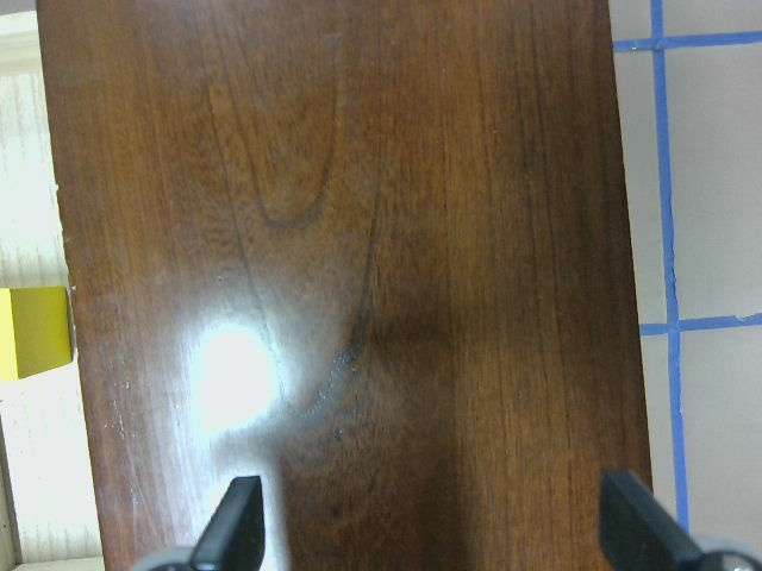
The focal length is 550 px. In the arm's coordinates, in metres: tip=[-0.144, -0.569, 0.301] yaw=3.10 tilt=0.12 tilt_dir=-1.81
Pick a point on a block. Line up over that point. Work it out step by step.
Block: pixel (36, 339)
Going straight down, the gripper lands at: (407, 409)
Error right in the picture ≈ -0.208 m
Error up in the picture ≈ 0.034 m
Picture right, in the arm's axes = (cos(yaw), sin(yaw)) = (cos(3.10), sin(3.10)) = (-0.999, 0.042)
Picture up, in the arm's axes = (-sin(yaw), cos(yaw)) = (-0.042, -0.999)
Move = error right * picture right + error up * picture up = -0.208 * (-0.999, 0.042) + 0.034 * (-0.042, -0.999) = (0.206, -0.043) m
New position = tip + move = (-0.144, -0.569) + (0.206, -0.043) = (0.062, -0.612) m
Length of the move = sqrt(0.206^2 + (-0.043)^2) = 0.210 m
Lined up already (within 0.02 m)? 0.210 >= 0.02, so no
